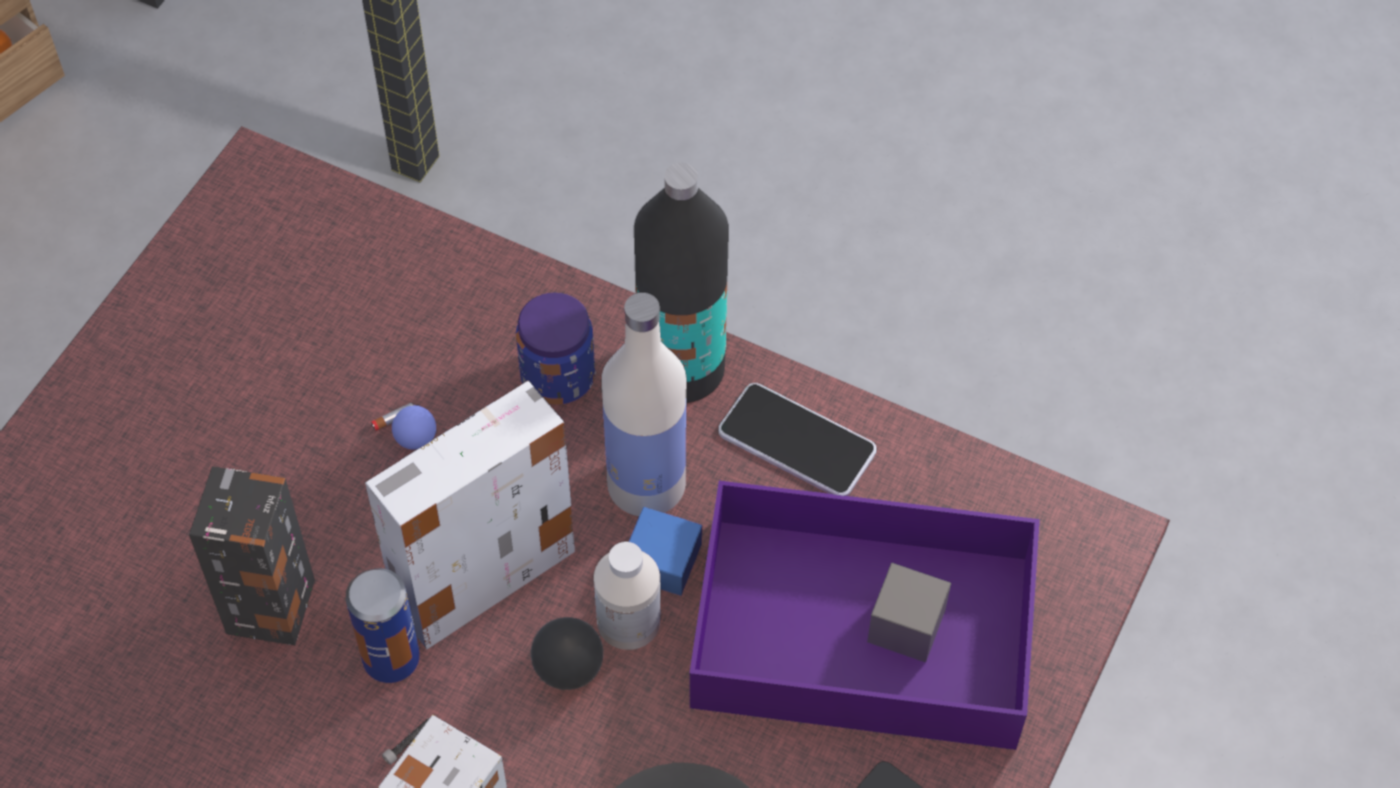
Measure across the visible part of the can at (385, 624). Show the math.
Real size ≈ 5.1 cm
Opposite edges: (354, 632), (411, 618)
Size in pixels = √((411 − 354)² + (632 − 618)²) = 59 px
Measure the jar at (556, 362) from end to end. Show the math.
Real size ≈ 11.2 cm
Opposite edges: (551, 293), (559, 403)
Size in pixels = √((559 − 551)² + (403 − 293)²) = 110 px
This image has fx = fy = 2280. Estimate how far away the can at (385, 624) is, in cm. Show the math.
Depth = focal length × real size / size in pixels = 2280 × 5.1 / 59 = 197.1 cm
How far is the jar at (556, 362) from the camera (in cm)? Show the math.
Depth = focal length × real size / size in pixels = 2280 × 11.2 / 110 = 232.1 cm
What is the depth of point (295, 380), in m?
2.280
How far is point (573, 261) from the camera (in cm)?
352.4
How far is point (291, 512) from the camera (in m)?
2.035
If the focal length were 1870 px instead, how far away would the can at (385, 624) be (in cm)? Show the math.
Depth = focal length × real size / size in pixels = 1870 × 5.1 / 59 = 161.6 cm
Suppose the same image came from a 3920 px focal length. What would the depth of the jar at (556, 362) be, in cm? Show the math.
Depth = focal length × real size / size in pixels = 3920 × 11.2 / 110 = 399.1 cm
